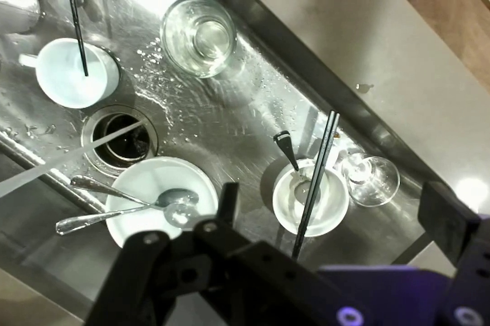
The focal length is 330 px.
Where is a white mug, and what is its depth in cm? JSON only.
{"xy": [75, 89], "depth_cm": 44.2}
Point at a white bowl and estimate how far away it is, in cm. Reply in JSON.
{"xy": [161, 173], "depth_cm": 49.6}
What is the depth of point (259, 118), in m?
0.53
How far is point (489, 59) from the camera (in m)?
1.22
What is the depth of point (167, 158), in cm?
48.1
